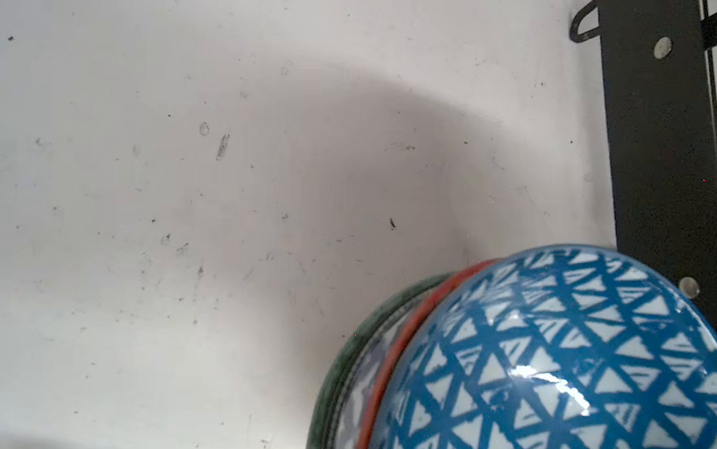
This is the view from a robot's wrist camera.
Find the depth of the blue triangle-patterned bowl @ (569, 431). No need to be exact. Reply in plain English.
Relative to the camera, the blue triangle-patterned bowl @ (569, 431) sits at a depth of 0.14 m.
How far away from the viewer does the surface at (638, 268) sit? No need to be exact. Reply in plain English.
The z-distance from the camera to the surface at (638, 268) is 0.12 m.
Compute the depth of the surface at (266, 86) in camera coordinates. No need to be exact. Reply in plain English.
The surface at (266, 86) is at a depth of 0.20 m.
